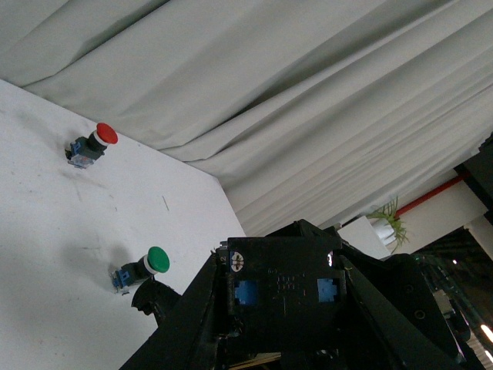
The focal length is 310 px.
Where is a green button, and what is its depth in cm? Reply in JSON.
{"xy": [158, 258], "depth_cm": 41.7}
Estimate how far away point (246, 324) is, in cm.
7.9
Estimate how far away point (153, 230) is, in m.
0.568
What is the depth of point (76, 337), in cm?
33.2
